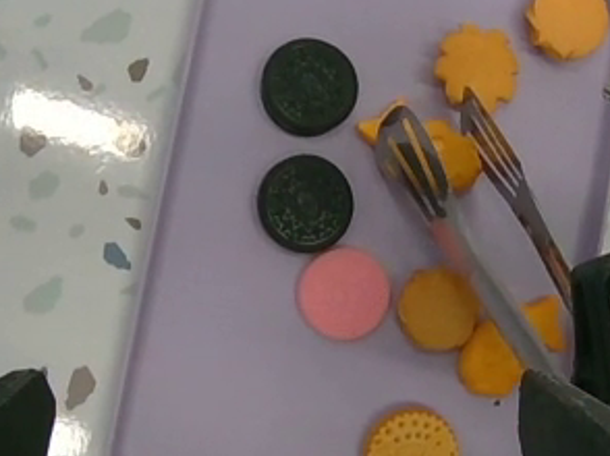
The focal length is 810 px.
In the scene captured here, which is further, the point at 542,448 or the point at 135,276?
the point at 135,276

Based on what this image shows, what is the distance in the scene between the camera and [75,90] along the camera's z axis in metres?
0.382

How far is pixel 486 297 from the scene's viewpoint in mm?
388

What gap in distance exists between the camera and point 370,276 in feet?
1.274

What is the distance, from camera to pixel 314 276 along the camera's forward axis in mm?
385

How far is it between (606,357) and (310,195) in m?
0.177

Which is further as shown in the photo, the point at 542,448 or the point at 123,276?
the point at 123,276

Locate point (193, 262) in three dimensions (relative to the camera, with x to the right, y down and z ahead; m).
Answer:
(-0.052, 0.016, 0.382)

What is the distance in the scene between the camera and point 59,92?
380 mm

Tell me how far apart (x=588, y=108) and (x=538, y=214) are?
2.50 inches

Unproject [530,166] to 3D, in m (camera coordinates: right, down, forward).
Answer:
(0.115, -0.031, 0.411)

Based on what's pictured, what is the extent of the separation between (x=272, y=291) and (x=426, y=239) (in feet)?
0.263

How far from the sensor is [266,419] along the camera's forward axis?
384mm

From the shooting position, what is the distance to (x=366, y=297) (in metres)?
0.388

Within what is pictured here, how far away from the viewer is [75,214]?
14.90 inches

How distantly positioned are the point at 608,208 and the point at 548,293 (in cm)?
5.4

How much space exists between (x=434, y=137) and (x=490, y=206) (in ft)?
0.158

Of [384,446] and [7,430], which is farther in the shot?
[384,446]

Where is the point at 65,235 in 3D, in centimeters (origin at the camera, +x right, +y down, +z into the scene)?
(-11.1, 0.4, 37.7)

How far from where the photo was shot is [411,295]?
0.384 m

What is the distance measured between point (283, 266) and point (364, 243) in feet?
0.135
